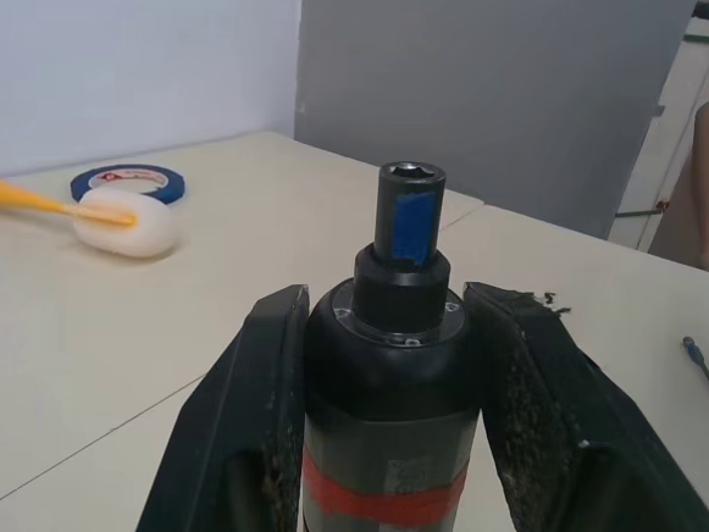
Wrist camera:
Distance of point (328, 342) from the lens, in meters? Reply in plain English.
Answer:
From the viewpoint of this photo, point (328, 342) is 0.081 m away.
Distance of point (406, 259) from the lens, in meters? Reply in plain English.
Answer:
From the viewpoint of this photo, point (406, 259) is 0.077 m away.
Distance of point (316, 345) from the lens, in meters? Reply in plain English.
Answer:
From the viewpoint of this photo, point (316, 345) is 0.083 m away.
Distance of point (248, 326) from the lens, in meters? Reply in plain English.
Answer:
From the viewpoint of this photo, point (248, 326) is 0.076 m away.
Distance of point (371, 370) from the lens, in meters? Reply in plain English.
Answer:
From the viewpoint of this photo, point (371, 370) is 0.076 m away.
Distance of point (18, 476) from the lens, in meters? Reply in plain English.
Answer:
From the viewpoint of this photo, point (18, 476) is 0.211 m away.
